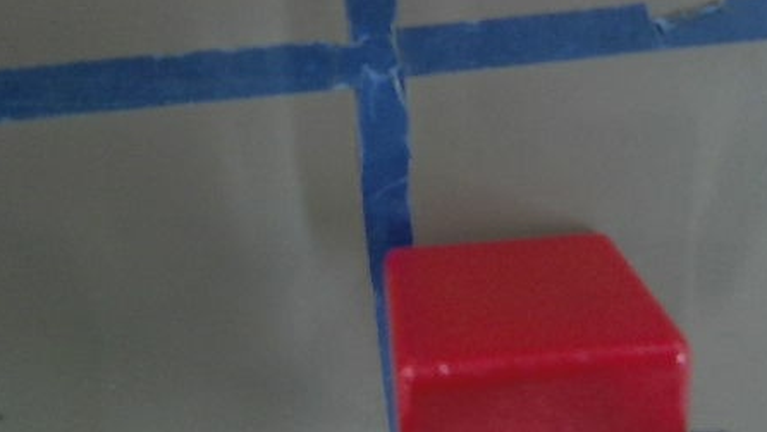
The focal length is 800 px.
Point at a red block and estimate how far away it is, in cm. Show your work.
Location: (540, 365)
Edge pixels: (399, 426), (685, 404)
Span in pixels = sqrt((685 - 399)**2 + (426 - 404)**2) = 287 px
True span ~ 4.9 cm
Distance = focal length * true span / span in pixels = 800 * 4.9 / 287 = 13.7 cm
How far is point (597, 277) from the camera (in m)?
0.157
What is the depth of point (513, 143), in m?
0.166
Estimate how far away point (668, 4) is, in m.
0.159
